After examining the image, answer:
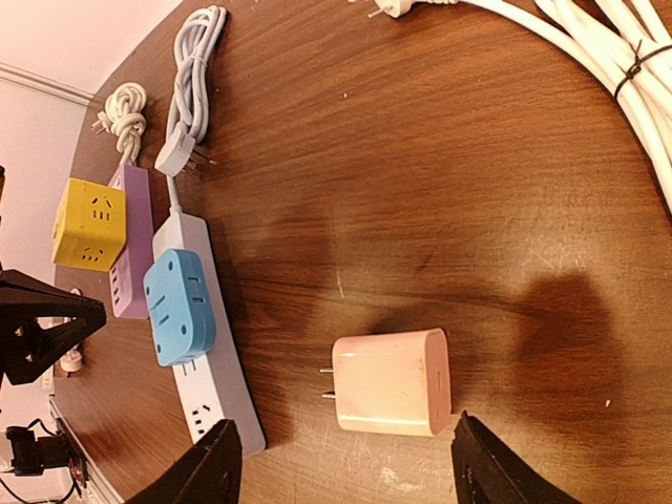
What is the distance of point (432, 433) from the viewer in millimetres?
118

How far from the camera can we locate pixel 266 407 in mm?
198

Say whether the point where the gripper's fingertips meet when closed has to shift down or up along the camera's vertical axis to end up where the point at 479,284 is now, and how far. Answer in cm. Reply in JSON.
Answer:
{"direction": "up", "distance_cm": 4.0}

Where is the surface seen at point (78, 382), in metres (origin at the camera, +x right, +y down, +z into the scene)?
(-0.422, 0.213, 0.437)

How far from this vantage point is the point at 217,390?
187 millimetres

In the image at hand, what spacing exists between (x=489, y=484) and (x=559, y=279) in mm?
88

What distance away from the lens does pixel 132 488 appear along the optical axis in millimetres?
304

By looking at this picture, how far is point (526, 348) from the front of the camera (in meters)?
0.126

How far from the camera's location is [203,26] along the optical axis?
296mm

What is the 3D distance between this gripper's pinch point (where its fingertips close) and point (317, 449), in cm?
10.0

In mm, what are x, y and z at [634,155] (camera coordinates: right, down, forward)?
(120, -38, 108)

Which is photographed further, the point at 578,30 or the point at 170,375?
the point at 170,375

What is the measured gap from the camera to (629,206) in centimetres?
10.8

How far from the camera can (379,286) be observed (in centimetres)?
16.8

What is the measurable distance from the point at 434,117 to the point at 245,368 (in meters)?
0.183

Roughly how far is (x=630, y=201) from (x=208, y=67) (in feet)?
1.152

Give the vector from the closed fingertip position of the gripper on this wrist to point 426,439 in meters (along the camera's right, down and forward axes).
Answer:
(0.037, 0.031, 0.051)

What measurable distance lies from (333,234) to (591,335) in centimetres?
13.3

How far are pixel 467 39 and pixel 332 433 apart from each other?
0.219 metres

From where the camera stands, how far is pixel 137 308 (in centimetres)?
27.0

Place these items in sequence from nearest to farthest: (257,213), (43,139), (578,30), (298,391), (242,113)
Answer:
(578,30) → (298,391) → (257,213) → (242,113) → (43,139)

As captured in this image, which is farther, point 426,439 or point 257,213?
point 257,213

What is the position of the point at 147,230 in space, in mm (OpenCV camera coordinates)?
(-182, -18, 302)

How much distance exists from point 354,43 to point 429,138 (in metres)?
0.091

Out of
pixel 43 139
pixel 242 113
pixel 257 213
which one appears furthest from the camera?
pixel 43 139

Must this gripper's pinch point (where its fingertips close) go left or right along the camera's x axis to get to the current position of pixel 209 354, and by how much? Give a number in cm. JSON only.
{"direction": "left", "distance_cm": 8.0}

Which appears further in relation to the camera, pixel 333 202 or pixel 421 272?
pixel 333 202
